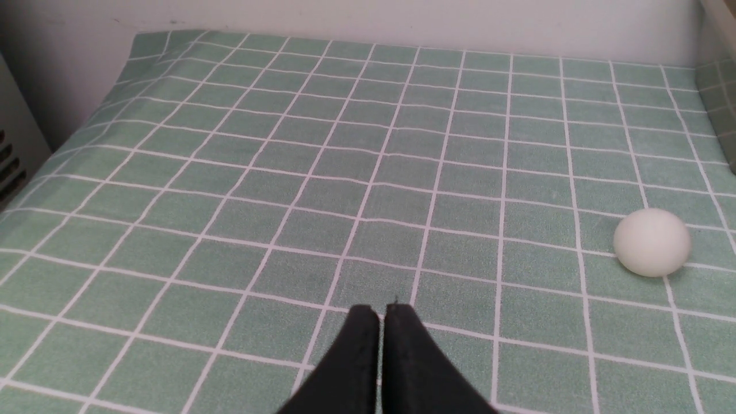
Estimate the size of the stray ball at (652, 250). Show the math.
Real span ≈ 3.8 cm
Edges: (652, 208), (652, 277)
Span in pixels = 277 − 208 = 69 px
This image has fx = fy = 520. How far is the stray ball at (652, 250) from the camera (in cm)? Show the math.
Distance from the camera = focal length × real span ÷ span in pixels = 520 × 3.8 ÷ 69 = 28.6 cm
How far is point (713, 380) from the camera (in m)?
0.248
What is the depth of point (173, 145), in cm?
39.1
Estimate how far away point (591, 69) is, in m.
0.476
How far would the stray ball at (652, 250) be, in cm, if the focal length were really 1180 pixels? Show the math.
Distance from the camera = focal length × real span ÷ span in pixels = 1180 × 3.8 ÷ 69 = 65.0 cm
